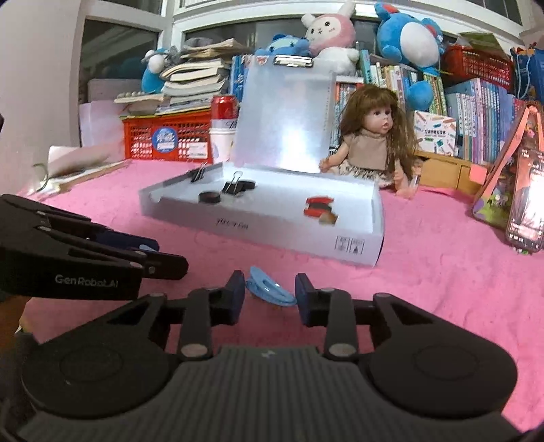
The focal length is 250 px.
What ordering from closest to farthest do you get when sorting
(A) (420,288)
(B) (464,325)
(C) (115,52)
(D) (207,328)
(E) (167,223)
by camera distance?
(D) (207,328), (B) (464,325), (A) (420,288), (E) (167,223), (C) (115,52)

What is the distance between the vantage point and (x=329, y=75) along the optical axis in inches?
21.52

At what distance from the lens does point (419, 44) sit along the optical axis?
1.536 feet

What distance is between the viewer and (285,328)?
16.1 centimetres

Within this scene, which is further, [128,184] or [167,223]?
[128,184]

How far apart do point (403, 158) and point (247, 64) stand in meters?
0.450

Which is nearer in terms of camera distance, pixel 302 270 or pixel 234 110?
pixel 302 270

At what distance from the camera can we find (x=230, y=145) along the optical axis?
594mm

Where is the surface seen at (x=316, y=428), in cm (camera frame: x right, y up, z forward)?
(0.8, -3.8, 3.3)

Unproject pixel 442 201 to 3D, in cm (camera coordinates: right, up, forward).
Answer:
(37.6, 3.2, 45.6)

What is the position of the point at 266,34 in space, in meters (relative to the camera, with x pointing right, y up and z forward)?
(-0.010, 0.654, 0.741)

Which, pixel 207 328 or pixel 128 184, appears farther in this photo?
pixel 128 184

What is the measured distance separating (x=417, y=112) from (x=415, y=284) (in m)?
0.485

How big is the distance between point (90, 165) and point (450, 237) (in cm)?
83.6

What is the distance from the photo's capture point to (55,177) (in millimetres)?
474

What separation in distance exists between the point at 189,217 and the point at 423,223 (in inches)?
13.26

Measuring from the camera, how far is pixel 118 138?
72.9 centimetres

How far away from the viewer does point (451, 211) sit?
1.316ft

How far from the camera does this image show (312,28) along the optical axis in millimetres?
601

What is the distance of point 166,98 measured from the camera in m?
0.634

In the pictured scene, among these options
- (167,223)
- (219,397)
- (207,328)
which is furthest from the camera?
(167,223)

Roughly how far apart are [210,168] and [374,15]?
0.708 meters

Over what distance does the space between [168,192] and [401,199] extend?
416 mm
